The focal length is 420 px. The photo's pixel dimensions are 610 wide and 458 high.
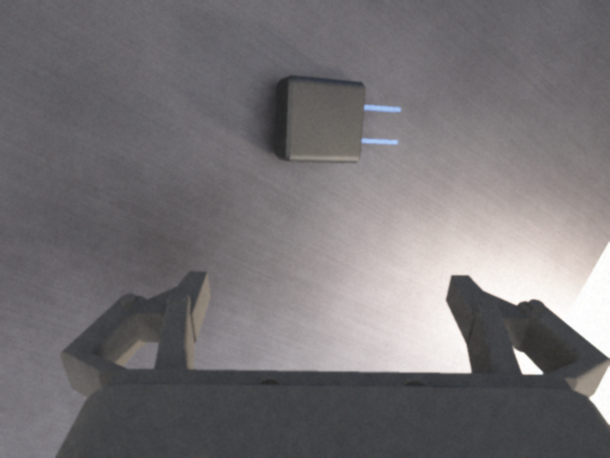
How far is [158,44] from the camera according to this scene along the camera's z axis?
0.476 feet

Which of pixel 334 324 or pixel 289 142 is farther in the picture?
pixel 334 324

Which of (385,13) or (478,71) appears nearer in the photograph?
(385,13)

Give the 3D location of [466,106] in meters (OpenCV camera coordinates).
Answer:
(0.073, -0.056, 0.191)

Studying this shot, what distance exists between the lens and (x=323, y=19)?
16.2 centimetres

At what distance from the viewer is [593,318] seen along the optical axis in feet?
4.981

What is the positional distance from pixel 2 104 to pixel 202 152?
6.4cm

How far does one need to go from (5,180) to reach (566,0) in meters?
0.245

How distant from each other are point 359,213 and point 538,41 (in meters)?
0.117

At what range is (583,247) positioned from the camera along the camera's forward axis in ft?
0.780

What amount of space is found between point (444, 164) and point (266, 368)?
0.123 m

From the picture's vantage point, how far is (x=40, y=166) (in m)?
0.142

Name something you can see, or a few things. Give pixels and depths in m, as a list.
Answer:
- charger (321, 119): 0.151 m

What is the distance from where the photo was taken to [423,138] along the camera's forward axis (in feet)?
0.616

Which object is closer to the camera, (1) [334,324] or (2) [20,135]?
(2) [20,135]

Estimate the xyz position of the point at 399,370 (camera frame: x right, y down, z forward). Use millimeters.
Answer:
(48, 72, 214)

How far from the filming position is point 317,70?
0.165 metres

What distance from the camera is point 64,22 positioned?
5.31 inches
